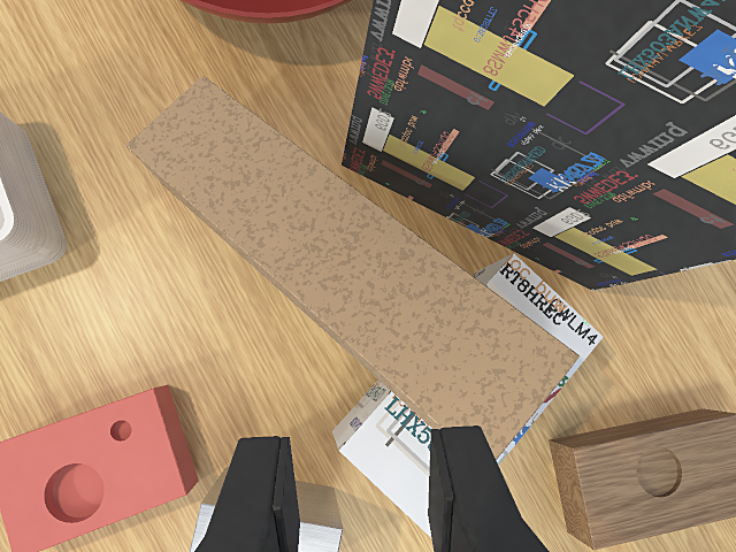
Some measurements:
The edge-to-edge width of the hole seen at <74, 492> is 2.8 centimetres.
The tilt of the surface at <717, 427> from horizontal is 0 deg.
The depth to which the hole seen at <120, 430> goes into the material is 0.7 centimetres.
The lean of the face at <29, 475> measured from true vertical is 90 deg.
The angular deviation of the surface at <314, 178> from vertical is 69 deg.
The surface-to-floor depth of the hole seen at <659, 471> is 0.4 centimetres.
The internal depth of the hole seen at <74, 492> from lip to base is 0.9 centimetres.
